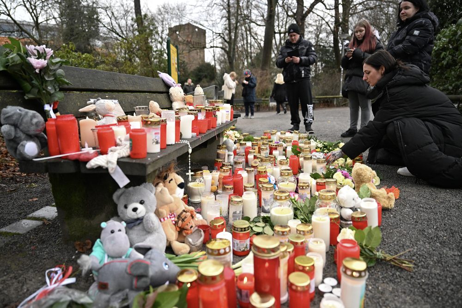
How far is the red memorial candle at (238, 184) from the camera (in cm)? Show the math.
Edges: (237, 173), (239, 195)
Physical size ≈ 20.9 cm
Apparent size = √((239 − 237)² + (195 − 173)²) = 22 px
Focal length ≈ 320 px
Distance from the camera = focal length × physical size / apparent size = 320 × 20.9 / 22 = 304.0 cm
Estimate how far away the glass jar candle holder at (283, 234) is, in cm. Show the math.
Edges: (282, 225), (282, 242)
Physical size ≈ 9.7 cm
Apparent size = 242 − 225 = 17 px
Distance from the camera = focal length × physical size / apparent size = 320 × 9.7 / 17 = 182.6 cm
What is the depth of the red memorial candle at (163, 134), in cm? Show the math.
Edges: (163, 119), (163, 149)
Physical size ≈ 20.4 cm
Apparent size = 149 − 119 = 30 px
Distance from the camera = focal length × physical size / apparent size = 320 × 20.4 / 30 = 217.6 cm
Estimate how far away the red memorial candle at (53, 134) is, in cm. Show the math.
Edges: (50, 118), (54, 155)
Physical size ≈ 22.0 cm
Apparent size = √((54 − 50)² + (155 − 118)²) = 37 px
Distance from the camera = focal length × physical size / apparent size = 320 × 22.0 / 37 = 190.3 cm
